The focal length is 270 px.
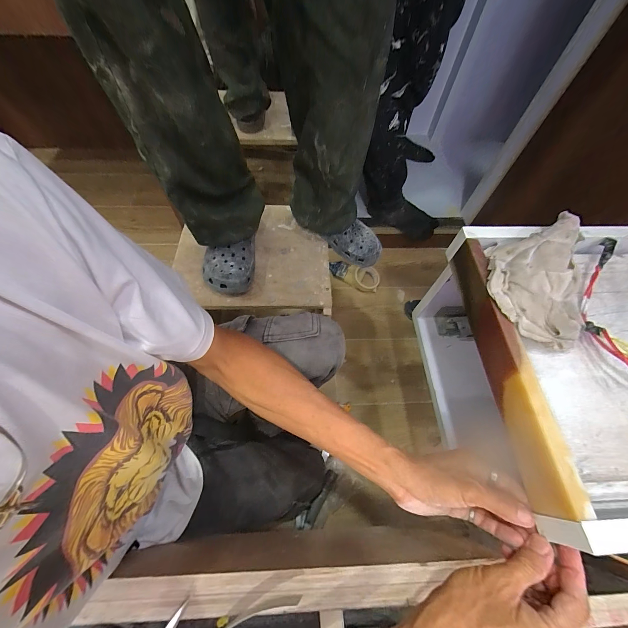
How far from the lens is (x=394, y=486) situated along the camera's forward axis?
0.960 feet

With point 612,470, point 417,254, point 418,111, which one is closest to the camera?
point 612,470

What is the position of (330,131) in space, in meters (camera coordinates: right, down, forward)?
(0.026, -0.301, 0.451)

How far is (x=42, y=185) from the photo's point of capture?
168 millimetres

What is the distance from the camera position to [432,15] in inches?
22.76

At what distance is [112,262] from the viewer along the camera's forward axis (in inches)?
7.74

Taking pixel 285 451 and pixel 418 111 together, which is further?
pixel 418 111

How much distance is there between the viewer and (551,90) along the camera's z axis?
2.385ft

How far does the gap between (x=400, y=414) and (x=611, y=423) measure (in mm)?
529

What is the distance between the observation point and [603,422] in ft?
0.960

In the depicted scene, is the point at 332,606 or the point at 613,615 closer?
the point at 332,606

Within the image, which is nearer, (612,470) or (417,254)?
(612,470)

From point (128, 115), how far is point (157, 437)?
391 mm

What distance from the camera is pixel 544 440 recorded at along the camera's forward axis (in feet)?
0.847

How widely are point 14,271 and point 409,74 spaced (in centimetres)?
84.9

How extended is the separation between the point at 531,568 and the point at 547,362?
204 millimetres

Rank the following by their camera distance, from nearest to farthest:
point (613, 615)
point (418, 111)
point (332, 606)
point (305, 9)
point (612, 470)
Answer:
point (612, 470) → point (332, 606) → point (305, 9) → point (613, 615) → point (418, 111)

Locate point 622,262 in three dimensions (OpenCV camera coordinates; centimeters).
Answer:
(45.7, -7.6, 40.5)

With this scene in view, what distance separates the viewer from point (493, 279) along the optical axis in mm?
332

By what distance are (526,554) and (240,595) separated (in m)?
0.292

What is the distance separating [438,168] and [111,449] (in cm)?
146.4

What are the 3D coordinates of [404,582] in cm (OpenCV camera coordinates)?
(10.2, 30.3, 30.8)

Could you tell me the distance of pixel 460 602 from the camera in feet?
0.773
